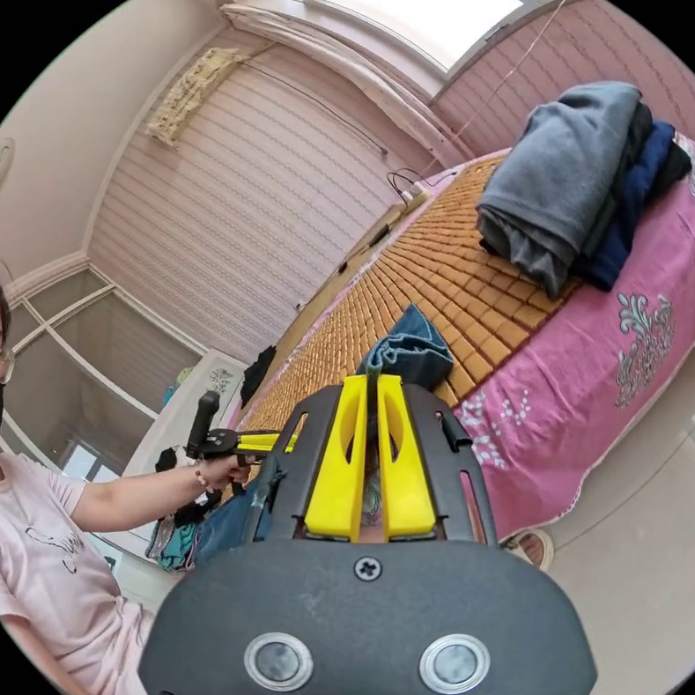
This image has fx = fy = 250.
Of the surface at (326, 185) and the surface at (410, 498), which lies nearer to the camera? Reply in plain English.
The surface at (410, 498) is nearer.
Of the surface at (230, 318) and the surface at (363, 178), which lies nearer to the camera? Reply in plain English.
That would be the surface at (363, 178).
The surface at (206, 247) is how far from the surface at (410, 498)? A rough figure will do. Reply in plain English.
Estimated: 222 cm.
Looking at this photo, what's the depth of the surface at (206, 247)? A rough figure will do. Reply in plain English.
Roughly 175 cm.
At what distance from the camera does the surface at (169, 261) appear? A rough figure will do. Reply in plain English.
Looks like 173 cm.
